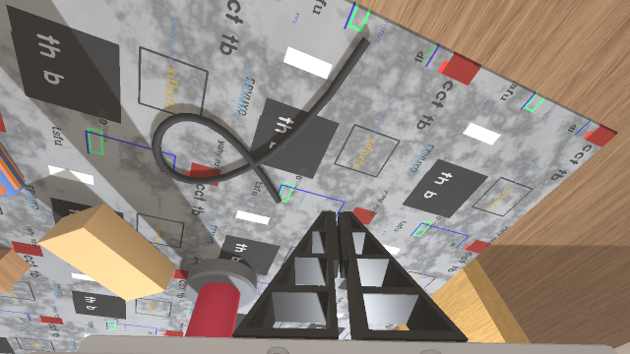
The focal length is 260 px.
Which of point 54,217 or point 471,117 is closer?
point 471,117

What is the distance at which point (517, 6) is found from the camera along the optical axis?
941 millimetres

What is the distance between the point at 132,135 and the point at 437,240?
345 mm

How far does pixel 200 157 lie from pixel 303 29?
5.59 inches

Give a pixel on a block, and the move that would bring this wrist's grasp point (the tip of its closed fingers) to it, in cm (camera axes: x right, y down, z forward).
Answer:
(109, 253), offset (-21.2, 5.7, 14.8)

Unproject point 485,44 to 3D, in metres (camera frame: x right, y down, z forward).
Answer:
(0.656, -0.509, 1.011)

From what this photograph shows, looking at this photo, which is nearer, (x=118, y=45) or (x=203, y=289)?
(x=118, y=45)

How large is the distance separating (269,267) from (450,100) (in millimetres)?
280

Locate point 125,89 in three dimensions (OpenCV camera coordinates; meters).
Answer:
(-0.146, -0.067, 0.203)

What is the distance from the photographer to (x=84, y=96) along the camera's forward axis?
20.4 centimetres

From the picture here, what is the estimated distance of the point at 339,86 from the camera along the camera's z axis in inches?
8.00

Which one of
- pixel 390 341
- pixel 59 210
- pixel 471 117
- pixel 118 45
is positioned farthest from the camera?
pixel 59 210

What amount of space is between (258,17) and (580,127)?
0.977ft

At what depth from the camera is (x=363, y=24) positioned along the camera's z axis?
0.185 m

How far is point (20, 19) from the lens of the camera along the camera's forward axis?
0.568 ft

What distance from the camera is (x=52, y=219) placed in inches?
10.86

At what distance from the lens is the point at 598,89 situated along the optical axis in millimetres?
1142

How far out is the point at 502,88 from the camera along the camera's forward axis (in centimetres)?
21.7
